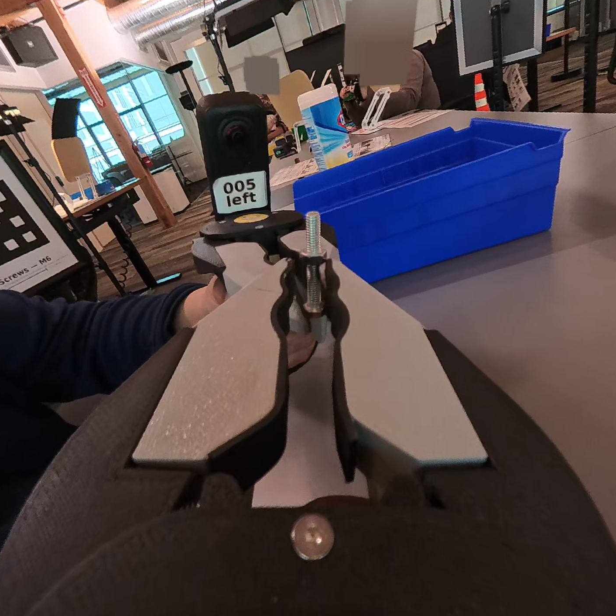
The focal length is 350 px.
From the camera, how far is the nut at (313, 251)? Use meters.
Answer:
Roughly 0.135 m.
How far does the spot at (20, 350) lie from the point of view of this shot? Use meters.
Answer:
Roughly 0.371 m.
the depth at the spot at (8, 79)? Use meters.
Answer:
Roughly 4.320 m.
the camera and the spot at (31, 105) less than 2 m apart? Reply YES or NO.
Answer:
NO.
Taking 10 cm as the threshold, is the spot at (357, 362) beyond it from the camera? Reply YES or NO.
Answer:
NO.
